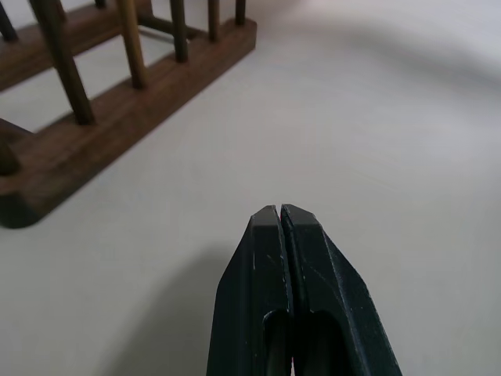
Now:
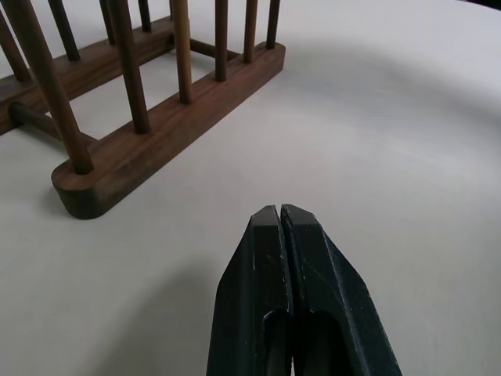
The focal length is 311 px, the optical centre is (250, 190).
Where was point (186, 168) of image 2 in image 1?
[140, 163]
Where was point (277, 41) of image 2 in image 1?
[247, 15]
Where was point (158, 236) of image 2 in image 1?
[101, 246]
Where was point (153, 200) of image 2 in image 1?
[98, 202]
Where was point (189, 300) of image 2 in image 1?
[133, 323]
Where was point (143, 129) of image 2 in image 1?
[87, 119]
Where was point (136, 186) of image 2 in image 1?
[80, 186]
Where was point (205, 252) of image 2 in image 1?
[156, 262]
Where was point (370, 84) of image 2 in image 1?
[351, 62]
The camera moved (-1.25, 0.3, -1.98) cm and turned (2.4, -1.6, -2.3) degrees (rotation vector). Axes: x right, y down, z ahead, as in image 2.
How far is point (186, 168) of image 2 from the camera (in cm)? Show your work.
Same point in image 1: (140, 163)
Lens distortion: small
Without the rotation = (140, 163) rotated by (-2.4, 1.6, 2.3) degrees = (151, 172)
Shift in x = 151 − 186 = -35 px
Pixels from centre = 151 − 250 = -99 px
Depth = (focal length × move right − pixels from centre × move ahead) ÷ shift = (311 × (-1.25) − (-99) × (-1.98)) ÷ (-35) = (-388.75 − 196.02) ÷ (-35) = -584.77 ÷ (-35) = 16.7 cm
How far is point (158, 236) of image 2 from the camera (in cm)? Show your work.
Same point in image 1: (101, 246)
Lens distortion: small
Without the rotation = (101, 246) rotated by (-2.4, 1.6, 2.3) degrees = (108, 253)
Shift in x = 108 − 158 = -50 px
Pixels from centre = 108 − 250 = -142 px
Depth = (focal length × move right − pixels from centre × move ahead) ÷ shift = (311 × (-1.25) − (-142) × (-1.98)) ÷ (-50) = (-388.75 − 281.16) ÷ (-50) = -669.91 ÷ (-50) = 13.4 cm
